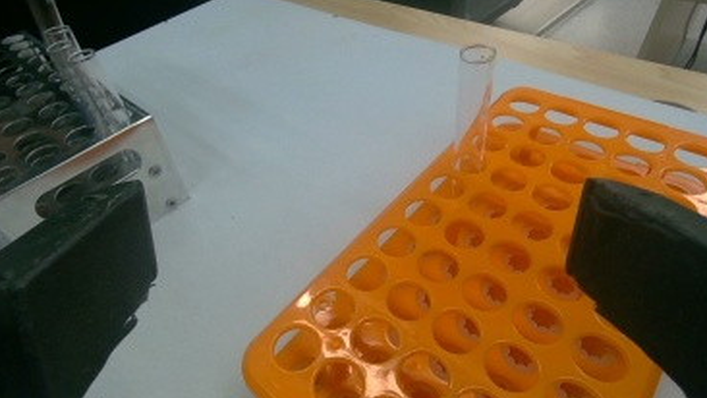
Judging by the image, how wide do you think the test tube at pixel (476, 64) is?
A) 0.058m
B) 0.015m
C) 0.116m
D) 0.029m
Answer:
B)
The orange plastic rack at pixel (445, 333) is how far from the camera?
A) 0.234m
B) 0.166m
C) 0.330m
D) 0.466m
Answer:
B)
